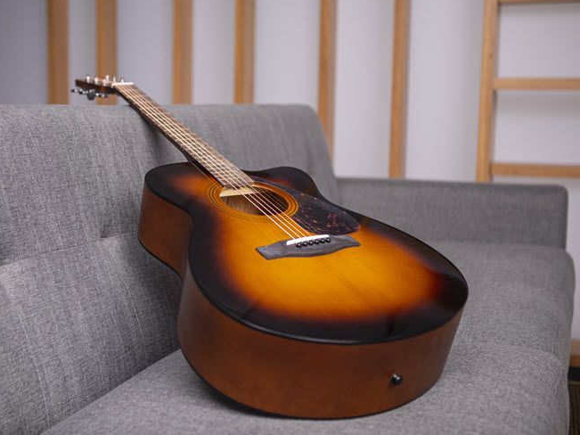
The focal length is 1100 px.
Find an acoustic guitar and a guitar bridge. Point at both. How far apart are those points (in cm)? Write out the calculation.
Acoustic guitar: pixel (290, 283), depth: about 170.6 cm
Guitar bridge: pixel (307, 246), depth: about 183.4 cm
Offset across the image: about 6.3 cm
Depth offset = 183.4 - 170.6 = 12.8 cm
Distance = sqrt(offset across the image^2 + depth offset^2) = sqrt(6.3^2 + 12.8^2) = 14.3 cm
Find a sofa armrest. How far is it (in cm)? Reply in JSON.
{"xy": [462, 209], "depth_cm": 320.7}
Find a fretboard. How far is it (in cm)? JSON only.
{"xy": [185, 138], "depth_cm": 221.5}
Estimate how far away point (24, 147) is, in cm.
190.2
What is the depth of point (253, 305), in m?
1.647
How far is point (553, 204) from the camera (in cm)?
310.1
